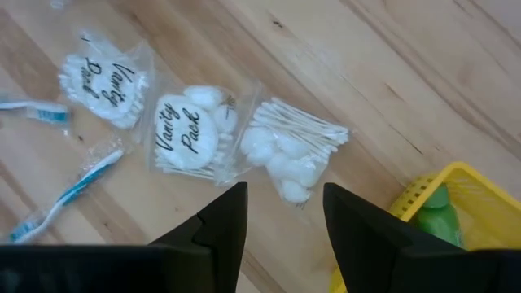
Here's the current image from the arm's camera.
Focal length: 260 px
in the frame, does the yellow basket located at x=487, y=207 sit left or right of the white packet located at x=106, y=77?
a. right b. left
a. right

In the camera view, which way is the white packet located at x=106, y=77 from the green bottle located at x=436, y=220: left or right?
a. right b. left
b. left

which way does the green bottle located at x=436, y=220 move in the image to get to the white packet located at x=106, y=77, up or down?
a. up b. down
a. up

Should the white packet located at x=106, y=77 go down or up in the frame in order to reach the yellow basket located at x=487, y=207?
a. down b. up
a. down

